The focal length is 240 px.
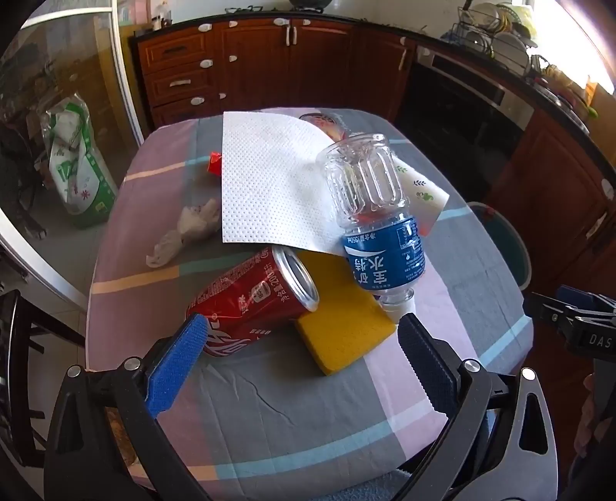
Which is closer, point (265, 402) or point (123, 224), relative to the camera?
point (265, 402)

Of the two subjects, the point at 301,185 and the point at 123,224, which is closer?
the point at 301,185

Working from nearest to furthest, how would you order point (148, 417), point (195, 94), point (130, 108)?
point (148, 417), point (130, 108), point (195, 94)

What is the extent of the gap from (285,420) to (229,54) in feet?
4.736

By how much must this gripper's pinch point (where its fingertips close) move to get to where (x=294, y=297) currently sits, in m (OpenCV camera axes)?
(-0.004, -0.004, 0.019)

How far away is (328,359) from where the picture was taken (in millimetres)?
175

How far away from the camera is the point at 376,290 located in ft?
0.603

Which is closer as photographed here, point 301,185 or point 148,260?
point 301,185

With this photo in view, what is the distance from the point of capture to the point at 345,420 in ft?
0.560

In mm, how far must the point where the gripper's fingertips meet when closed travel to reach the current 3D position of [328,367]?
75

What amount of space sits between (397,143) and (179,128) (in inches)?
18.91

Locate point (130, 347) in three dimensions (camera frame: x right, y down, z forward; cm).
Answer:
(-18.0, 10.2, 18.7)

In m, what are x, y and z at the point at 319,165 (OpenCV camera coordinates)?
(0.017, -0.076, 0.205)

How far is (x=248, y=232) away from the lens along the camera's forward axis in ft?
0.478

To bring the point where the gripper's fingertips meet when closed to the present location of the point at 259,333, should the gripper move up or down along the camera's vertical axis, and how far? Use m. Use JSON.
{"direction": "down", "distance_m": 0.033}

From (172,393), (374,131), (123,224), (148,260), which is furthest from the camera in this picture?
(374,131)

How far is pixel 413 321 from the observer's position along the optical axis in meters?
0.099

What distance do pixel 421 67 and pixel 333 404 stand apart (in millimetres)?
1131

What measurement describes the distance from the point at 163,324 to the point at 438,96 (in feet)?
3.479

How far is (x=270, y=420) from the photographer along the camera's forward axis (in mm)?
169

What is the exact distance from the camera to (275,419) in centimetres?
17.0

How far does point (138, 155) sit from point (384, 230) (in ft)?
1.585

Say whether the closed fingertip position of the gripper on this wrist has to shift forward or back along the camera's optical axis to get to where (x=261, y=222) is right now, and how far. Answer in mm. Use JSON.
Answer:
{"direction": "forward", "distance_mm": 21}

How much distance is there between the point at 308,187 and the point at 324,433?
0.216m

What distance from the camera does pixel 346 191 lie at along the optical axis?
0.592 feet

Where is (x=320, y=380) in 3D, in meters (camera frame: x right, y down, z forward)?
(0.018, 0.119, 0.193)

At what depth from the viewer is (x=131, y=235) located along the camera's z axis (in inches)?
10.45
